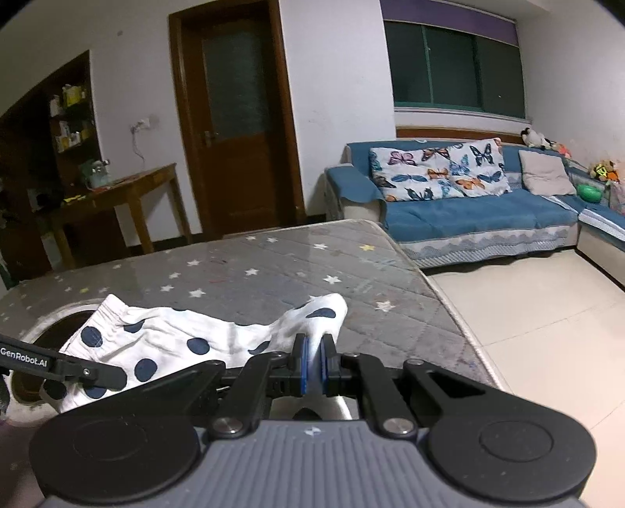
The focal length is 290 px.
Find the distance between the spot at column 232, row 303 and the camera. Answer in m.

0.403 meters

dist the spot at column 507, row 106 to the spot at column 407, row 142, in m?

1.833 meters

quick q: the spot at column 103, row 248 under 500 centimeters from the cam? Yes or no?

yes

